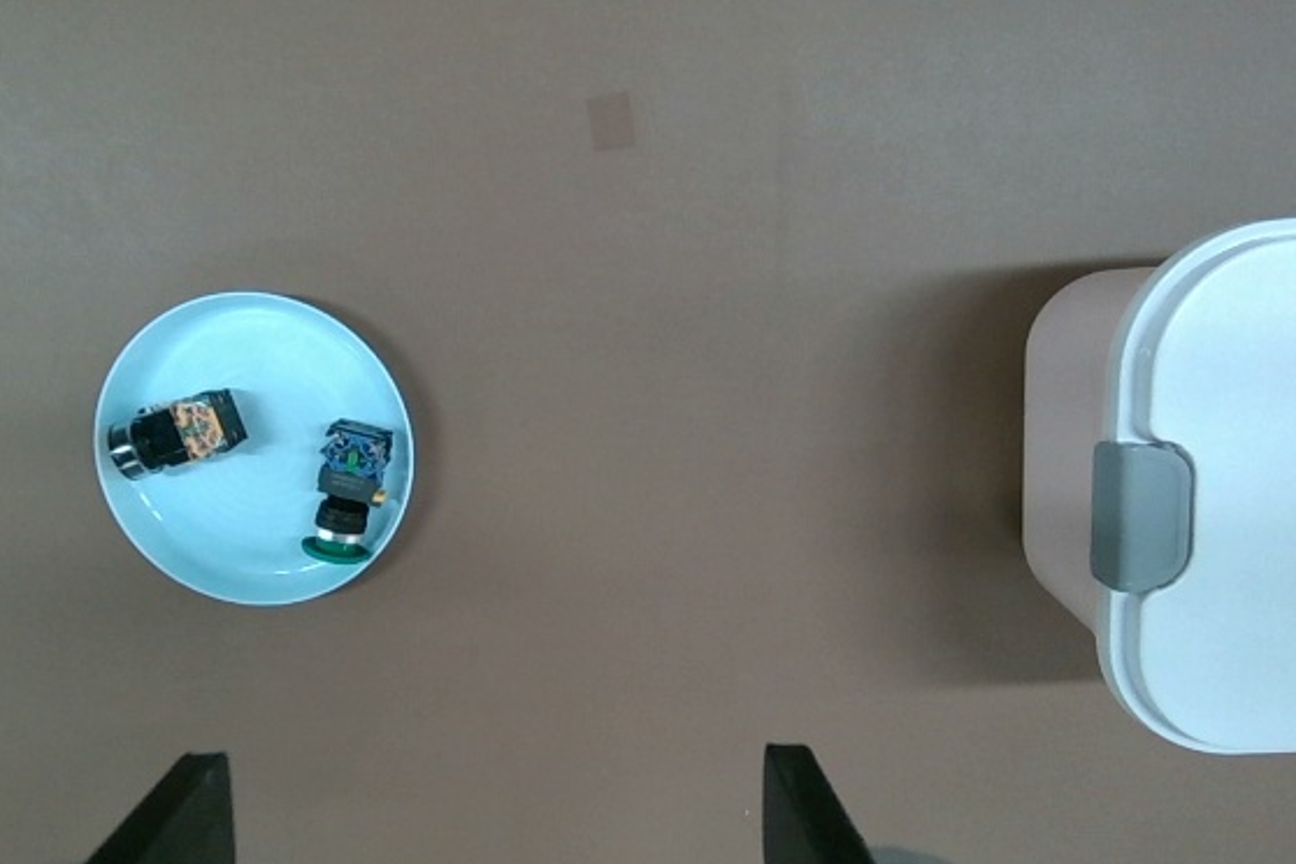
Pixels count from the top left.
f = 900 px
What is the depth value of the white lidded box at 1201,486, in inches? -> 14.7 in
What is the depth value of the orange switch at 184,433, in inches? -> 19.8 in
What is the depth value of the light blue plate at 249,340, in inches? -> 20.5 in
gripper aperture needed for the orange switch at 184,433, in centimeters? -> 3.4 cm
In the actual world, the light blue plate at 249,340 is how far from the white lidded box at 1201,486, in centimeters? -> 47.9 cm
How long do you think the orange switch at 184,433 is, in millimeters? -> 72 mm
